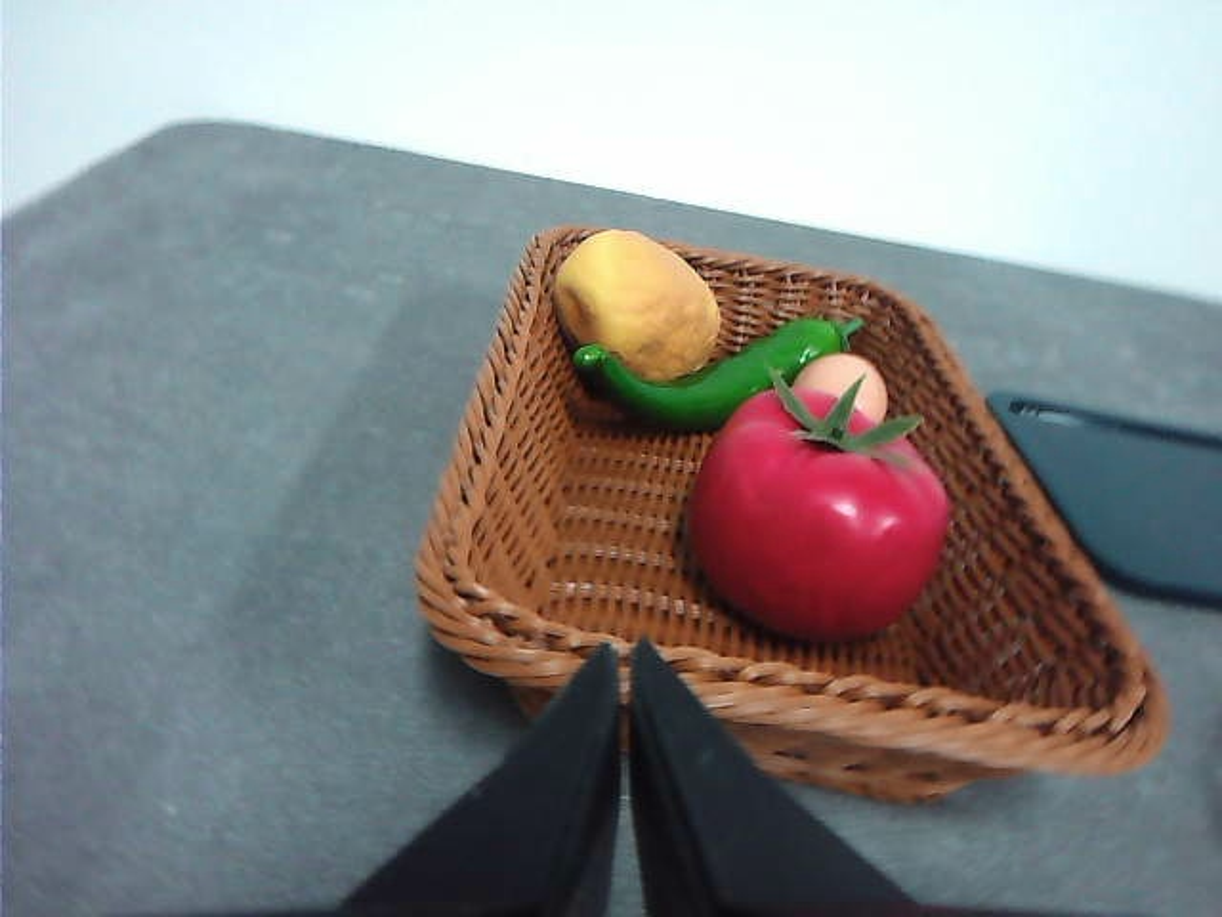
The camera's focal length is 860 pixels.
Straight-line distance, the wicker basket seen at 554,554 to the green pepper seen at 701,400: 108 mm.
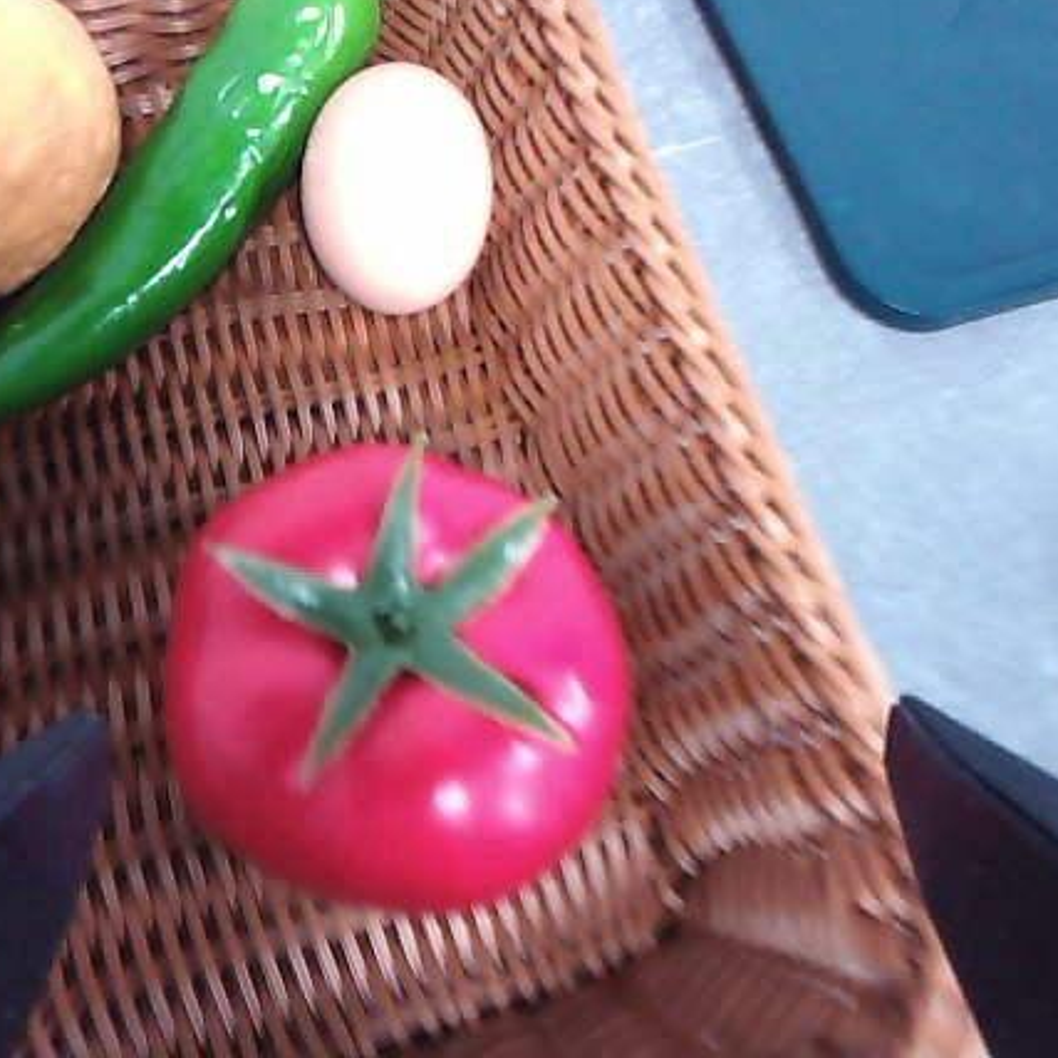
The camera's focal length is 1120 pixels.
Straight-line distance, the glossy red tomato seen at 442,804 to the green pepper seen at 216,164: 154 mm.
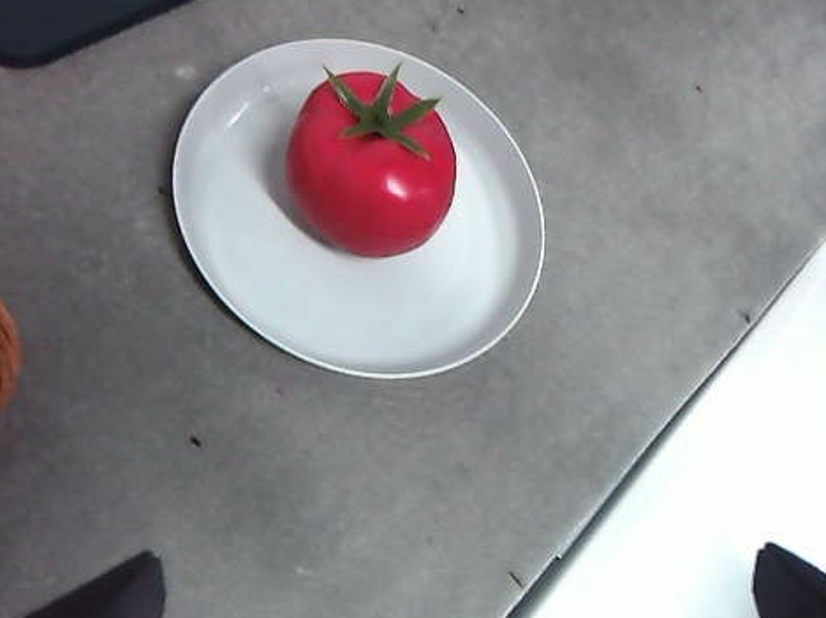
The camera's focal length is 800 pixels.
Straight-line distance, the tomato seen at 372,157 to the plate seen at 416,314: 85 mm.
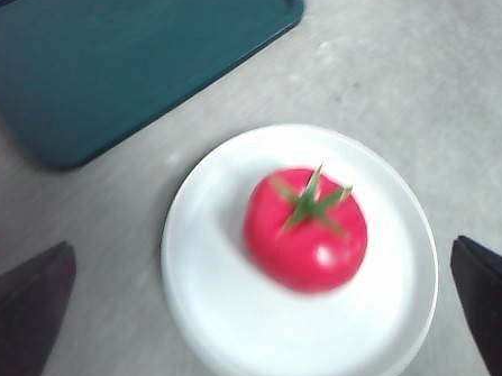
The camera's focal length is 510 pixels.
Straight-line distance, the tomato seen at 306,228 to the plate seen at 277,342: 84 mm.
